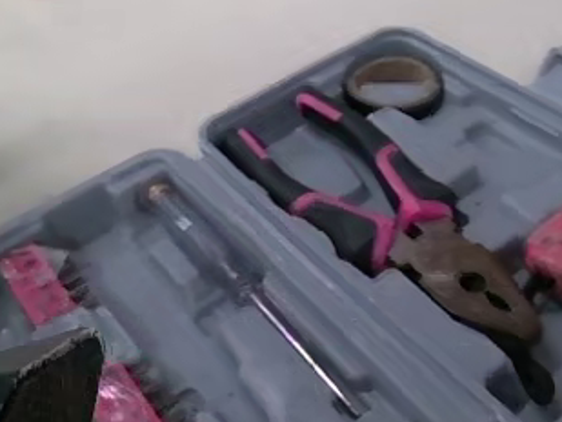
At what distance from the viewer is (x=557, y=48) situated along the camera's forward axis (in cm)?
29.3

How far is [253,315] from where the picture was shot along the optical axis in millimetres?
240

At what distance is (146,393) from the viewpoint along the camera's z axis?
22.5 centimetres

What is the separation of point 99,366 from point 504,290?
0.164m

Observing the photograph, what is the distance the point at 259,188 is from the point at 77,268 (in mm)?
78

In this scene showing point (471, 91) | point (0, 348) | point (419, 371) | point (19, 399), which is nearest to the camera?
point (19, 399)

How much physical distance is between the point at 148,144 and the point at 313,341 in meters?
0.156

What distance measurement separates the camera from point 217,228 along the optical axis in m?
0.273

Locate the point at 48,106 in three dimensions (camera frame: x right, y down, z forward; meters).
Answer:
(-0.122, -0.054, 0.382)

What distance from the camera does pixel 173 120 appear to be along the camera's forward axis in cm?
35.5

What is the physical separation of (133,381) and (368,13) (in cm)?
25.5

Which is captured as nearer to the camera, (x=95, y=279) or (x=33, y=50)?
(x=95, y=279)

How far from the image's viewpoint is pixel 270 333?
234 millimetres

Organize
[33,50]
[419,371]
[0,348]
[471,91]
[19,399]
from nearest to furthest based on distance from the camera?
1. [19,399]
2. [419,371]
3. [0,348]
4. [471,91]
5. [33,50]

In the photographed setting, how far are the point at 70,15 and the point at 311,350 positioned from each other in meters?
0.309

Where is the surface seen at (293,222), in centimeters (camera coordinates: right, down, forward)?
(0.4, 0.5, 26.8)

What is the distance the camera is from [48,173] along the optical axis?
1.114 ft

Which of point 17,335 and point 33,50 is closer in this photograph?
point 17,335

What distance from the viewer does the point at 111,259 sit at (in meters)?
0.280

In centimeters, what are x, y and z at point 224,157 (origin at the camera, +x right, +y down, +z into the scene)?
(-2.4, -2.1, 29.9)

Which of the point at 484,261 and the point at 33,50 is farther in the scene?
the point at 33,50

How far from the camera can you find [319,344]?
0.741ft

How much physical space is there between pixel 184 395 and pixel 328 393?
0.157 feet
